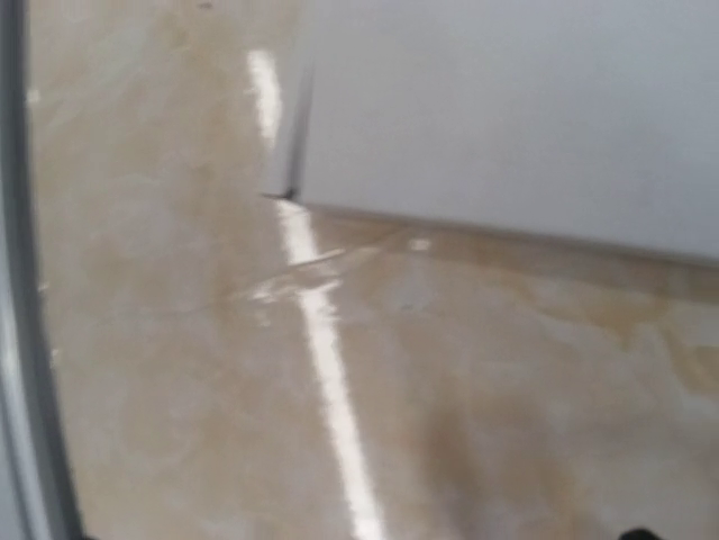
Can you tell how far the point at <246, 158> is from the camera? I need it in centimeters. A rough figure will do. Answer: 19cm.
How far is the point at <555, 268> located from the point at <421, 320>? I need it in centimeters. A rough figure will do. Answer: The distance is about 4cm.
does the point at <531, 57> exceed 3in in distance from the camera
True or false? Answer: True.
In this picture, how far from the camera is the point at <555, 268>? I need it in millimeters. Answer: Depth: 149mm.
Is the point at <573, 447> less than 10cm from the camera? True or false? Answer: False.
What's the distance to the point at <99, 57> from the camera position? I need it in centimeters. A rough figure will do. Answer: It's about 22cm away.
